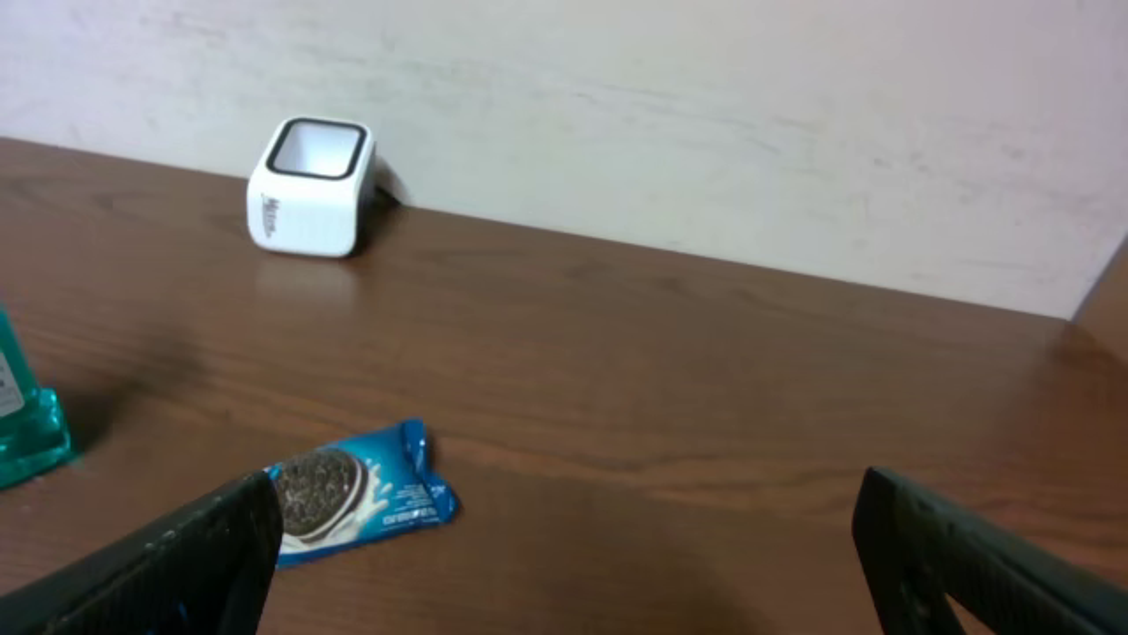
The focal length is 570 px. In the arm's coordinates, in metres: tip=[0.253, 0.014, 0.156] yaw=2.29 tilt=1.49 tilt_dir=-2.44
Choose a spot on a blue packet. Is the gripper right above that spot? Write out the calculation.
Blue packet: at (362, 493)
Spot straight below the gripper: below the image
Gap right in the image ≈ -0.073 m
Gap up in the image ≈ 0.118 m
Image right, in the arm's axes = (cos(yaw), sin(yaw)) = (cos(2.29), sin(2.29)) = (-0.659, 0.752)
Image up, in the arm's axes = (-sin(yaw), cos(yaw)) = (-0.752, -0.659)
Move = gap right * image right + gap up * image up = -0.073 * (-0.659, 0.752) + 0.118 * (-0.752, -0.659) = (-0.041, -0.133) m
New position = tip + move = (0.253, 0.014) + (-0.041, -0.133) = (0.212, -0.119) m
Length of the move = sqrt((-0.041)^2 + (-0.133)^2) = 0.139 m
Lined up (within 0.02 m)? 0.139 >= 0.02, so no
